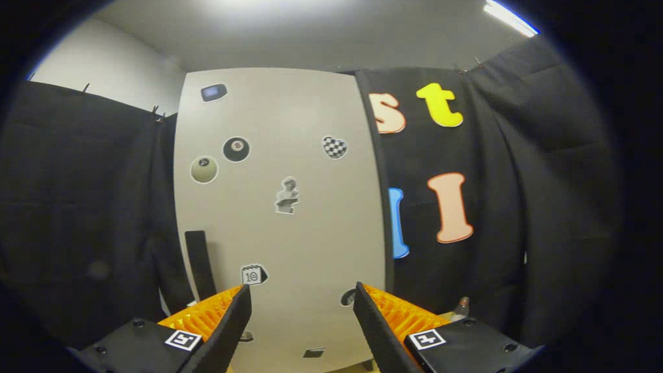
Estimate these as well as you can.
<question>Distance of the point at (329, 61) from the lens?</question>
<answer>1.225 m</answer>
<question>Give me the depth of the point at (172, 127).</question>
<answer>0.842 m</answer>
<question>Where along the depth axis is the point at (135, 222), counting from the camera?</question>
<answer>0.629 m</answer>
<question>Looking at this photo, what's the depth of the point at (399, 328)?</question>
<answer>0.080 m</answer>
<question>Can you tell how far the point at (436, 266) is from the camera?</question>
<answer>0.743 m</answer>
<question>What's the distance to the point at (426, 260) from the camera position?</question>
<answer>0.753 m</answer>
